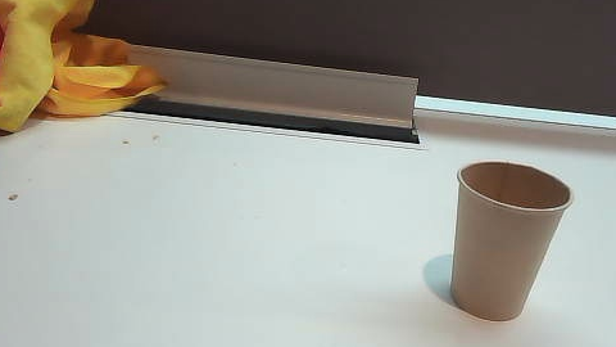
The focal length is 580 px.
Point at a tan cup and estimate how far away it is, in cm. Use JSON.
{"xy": [508, 224], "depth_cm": 35.7}
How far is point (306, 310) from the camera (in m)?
0.385
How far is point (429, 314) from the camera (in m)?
0.396
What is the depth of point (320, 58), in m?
0.757
